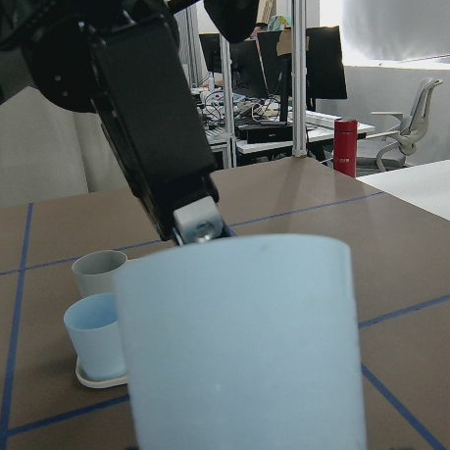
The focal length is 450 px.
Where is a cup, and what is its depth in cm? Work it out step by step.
Location: (89, 320)
Edge pixels: (87, 297), (100, 381)
Apparent span = √((100 - 87)² + (381 - 297)²) = 85 px
True span ≈ 10.0 cm
Depth = focal length × true span / apparent span = 450 × 10.0 / 85 = 52.9 cm
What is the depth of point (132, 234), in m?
0.949
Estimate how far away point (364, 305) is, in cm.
65.4
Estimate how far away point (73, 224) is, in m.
1.032
